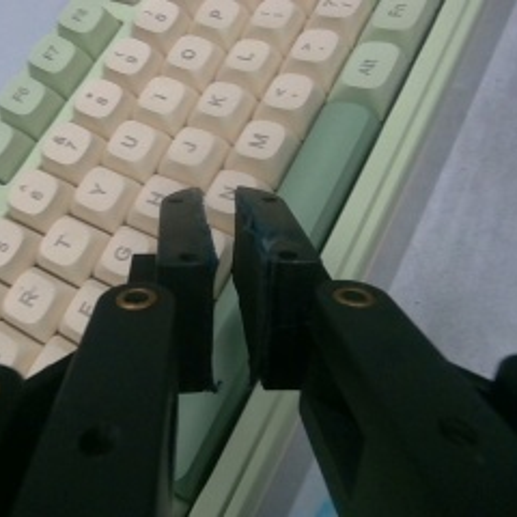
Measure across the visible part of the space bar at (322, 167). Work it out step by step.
True size ≈ 1.7 cm
Edges: (298, 155), (352, 182)
Size in pixels = √((352 - 298)² + (182 - 155)²) = 60 px
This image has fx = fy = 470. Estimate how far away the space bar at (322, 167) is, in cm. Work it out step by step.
Distance from the camera = focal length × true size / size in pixels = 470 × 1.7 / 60 = 13.3 cm
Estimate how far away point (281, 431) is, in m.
0.116
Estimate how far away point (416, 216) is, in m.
0.146
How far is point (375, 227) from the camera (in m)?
0.128
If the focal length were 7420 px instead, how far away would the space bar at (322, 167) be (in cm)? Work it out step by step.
Distance from the camera = focal length × true size / size in pixels = 7420 × 1.7 / 60 = 210.2 cm
